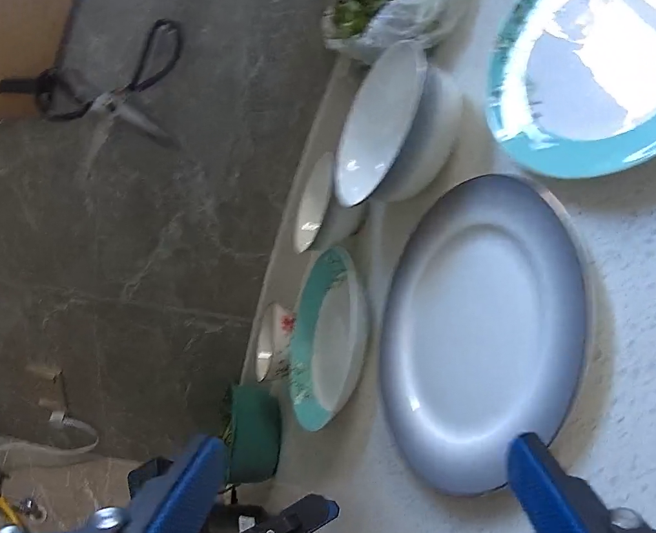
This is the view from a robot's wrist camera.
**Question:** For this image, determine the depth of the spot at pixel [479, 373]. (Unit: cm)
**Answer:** 22.1 cm.

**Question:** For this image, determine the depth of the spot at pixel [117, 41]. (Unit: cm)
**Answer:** 41.1 cm.

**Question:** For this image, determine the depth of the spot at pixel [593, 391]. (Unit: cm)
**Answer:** 14.4 cm.

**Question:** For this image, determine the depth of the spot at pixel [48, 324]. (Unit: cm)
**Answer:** 56.5 cm.

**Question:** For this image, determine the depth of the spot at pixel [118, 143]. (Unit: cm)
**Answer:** 48.1 cm.

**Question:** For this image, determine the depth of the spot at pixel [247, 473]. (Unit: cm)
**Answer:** 54.9 cm.

